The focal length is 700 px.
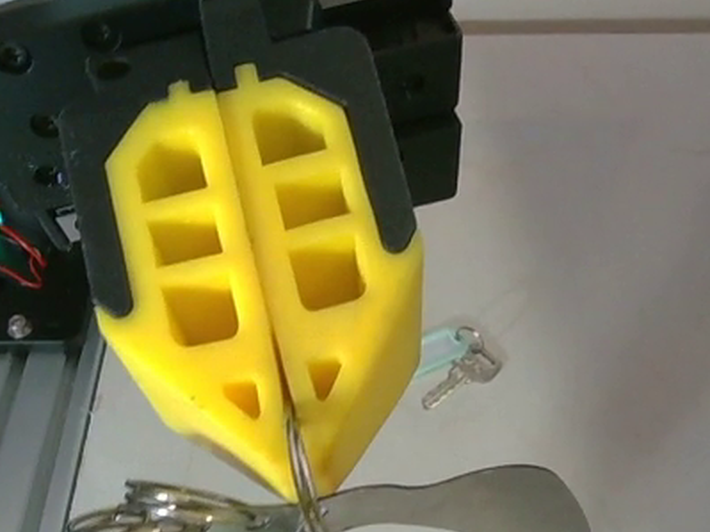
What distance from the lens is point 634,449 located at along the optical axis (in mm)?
352

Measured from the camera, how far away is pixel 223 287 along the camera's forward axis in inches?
4.07

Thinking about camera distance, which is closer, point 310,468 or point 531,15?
point 310,468

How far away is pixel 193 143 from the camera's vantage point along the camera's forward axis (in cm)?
11.2

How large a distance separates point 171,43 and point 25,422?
0.284 metres

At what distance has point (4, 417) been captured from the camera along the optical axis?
344mm

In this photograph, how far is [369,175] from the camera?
0.360ft

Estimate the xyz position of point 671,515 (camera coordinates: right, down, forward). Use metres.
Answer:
(0.147, 0.116, 0.328)

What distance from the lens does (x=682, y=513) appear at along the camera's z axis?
0.329 metres

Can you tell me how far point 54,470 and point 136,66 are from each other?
0.267 metres

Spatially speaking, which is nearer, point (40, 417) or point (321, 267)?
point (321, 267)

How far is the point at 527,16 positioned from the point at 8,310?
21.79 inches

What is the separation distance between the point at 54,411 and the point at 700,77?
0.566 m

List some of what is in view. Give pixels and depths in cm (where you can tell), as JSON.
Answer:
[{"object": "flat silvery plate", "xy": [511, 525]}, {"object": "loose key", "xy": [468, 367], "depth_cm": 38.2}]

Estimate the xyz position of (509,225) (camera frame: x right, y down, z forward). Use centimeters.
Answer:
(10.0, -2.6, 47.0)

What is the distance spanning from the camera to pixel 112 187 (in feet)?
0.353

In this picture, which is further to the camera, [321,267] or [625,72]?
[625,72]

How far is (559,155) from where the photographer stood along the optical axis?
528 millimetres
